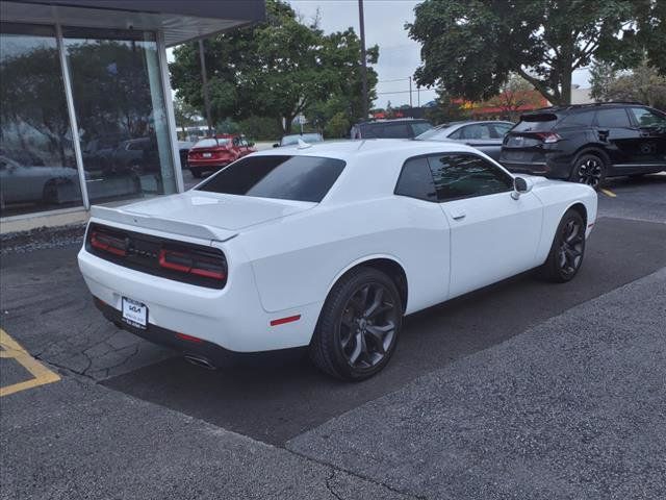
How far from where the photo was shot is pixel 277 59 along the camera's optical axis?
3203 cm

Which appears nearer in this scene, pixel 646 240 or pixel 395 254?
pixel 395 254

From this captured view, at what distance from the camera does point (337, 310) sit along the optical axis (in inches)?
141

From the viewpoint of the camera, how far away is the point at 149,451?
10.4 ft

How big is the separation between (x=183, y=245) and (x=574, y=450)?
2.36 meters

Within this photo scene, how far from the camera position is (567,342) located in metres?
4.36

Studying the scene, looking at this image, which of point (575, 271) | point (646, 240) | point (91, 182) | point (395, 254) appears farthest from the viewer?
point (91, 182)

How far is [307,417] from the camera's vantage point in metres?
3.45

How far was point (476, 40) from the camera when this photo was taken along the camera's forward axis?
19.5 m

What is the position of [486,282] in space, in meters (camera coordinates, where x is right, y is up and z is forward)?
(1.24, -0.27, 4.81)

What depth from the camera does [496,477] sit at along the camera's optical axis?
280 cm

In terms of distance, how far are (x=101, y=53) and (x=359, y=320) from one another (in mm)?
8746

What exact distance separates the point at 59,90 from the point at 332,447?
908cm

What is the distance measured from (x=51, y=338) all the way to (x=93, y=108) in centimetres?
652

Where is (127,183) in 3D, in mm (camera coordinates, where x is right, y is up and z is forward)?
(-3815, 1227, 11039)

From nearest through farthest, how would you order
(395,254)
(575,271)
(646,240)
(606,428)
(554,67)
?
(606,428) < (395,254) < (575,271) < (646,240) < (554,67)

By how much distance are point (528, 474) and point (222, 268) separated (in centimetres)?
186

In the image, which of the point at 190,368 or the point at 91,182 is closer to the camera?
the point at 190,368

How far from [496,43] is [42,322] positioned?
1873cm

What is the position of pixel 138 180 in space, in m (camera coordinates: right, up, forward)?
(-3.66, 1.31, 11.22)

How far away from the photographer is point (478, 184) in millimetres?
4855

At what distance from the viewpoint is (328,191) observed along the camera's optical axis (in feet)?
12.8

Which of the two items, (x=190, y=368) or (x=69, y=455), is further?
(x=190, y=368)
